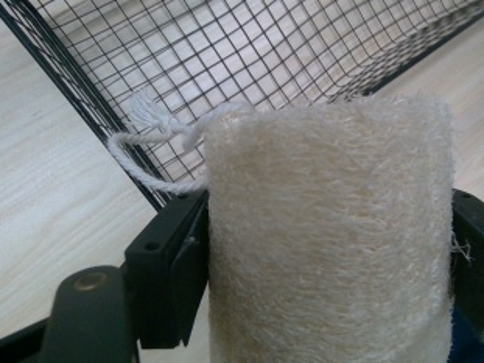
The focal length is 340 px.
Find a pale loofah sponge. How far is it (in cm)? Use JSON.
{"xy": [330, 175], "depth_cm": 6.4}
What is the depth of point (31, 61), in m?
0.205
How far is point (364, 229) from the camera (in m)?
0.065
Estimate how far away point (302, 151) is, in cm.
6.4
